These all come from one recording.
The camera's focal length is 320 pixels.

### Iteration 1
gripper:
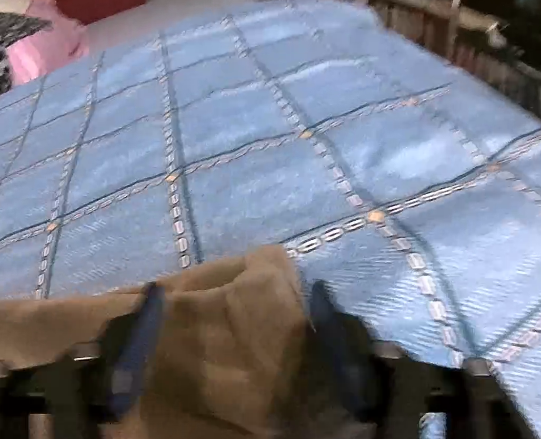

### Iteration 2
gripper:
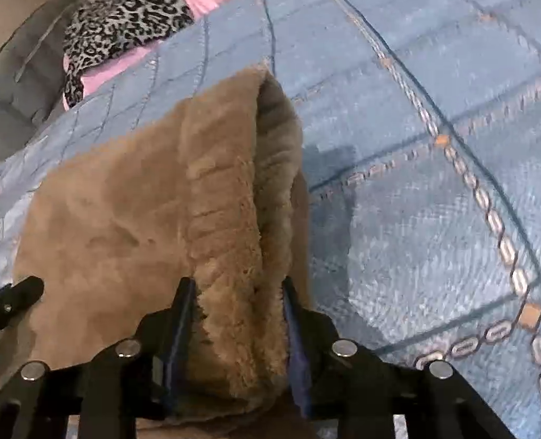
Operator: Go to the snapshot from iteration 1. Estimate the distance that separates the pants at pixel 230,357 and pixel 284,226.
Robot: 111 mm
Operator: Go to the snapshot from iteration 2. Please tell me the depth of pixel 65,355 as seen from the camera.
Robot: 144 mm
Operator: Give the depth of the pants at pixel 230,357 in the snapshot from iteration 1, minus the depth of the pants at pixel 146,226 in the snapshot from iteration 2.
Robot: -34 mm
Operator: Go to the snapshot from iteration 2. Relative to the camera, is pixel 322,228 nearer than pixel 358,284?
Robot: no
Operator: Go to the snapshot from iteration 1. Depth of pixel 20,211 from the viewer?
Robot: 284 mm
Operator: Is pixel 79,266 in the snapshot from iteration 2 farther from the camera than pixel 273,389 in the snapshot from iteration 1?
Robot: yes
